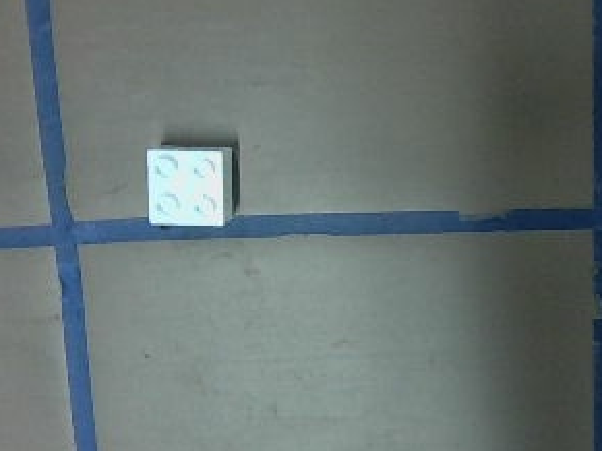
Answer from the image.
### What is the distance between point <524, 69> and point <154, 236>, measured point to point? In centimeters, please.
around 18.0 cm

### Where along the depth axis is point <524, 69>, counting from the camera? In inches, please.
around 16.0 in

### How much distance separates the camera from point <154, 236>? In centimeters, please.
around 44.2 cm

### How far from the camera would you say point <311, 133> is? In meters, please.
around 0.425 m

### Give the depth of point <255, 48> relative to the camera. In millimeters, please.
around 422 mm

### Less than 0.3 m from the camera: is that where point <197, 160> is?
no

